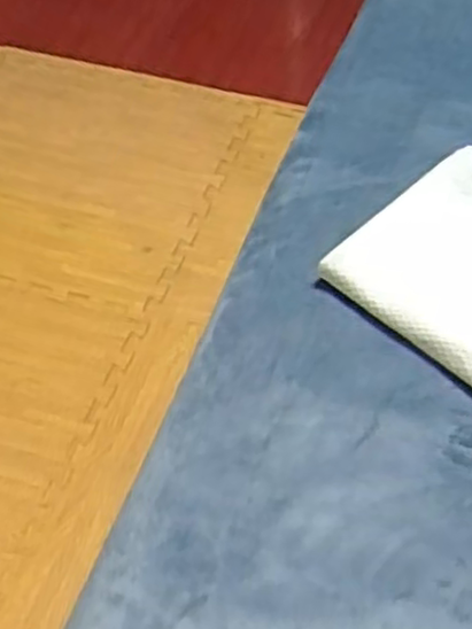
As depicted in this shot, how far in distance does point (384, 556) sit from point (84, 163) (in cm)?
126.6

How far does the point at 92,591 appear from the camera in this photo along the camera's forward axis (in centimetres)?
47.9

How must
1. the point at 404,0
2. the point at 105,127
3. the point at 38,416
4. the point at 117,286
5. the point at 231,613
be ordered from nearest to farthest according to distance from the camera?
1. the point at 231,613
2. the point at 404,0
3. the point at 38,416
4. the point at 117,286
5. the point at 105,127

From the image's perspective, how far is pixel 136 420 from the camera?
4.147ft

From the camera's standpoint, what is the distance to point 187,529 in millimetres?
489

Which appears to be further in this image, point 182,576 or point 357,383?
point 357,383

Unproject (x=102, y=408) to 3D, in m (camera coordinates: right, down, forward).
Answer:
(-0.201, 0.144, 1.281)

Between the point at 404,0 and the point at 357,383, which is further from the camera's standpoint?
the point at 404,0

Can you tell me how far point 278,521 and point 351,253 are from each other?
200 millimetres

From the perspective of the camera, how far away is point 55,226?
59.93 inches

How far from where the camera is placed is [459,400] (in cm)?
51.8

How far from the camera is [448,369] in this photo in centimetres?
52.7

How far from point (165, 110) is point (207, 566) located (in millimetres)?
1271

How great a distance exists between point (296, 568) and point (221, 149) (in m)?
1.20

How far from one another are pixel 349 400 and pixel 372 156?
0.776ft

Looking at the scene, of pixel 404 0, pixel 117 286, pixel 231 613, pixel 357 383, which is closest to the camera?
pixel 231 613

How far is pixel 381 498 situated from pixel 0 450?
34.92 inches

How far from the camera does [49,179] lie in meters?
1.60

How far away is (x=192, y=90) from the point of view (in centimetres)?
167.9

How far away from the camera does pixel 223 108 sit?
1626 millimetres

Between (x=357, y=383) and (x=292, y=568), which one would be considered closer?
(x=292, y=568)

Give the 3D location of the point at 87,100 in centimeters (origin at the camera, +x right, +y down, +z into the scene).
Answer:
(-27.8, -40.3, 166.2)

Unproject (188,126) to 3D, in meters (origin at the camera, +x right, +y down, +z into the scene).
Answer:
(-0.084, -0.345, 1.599)
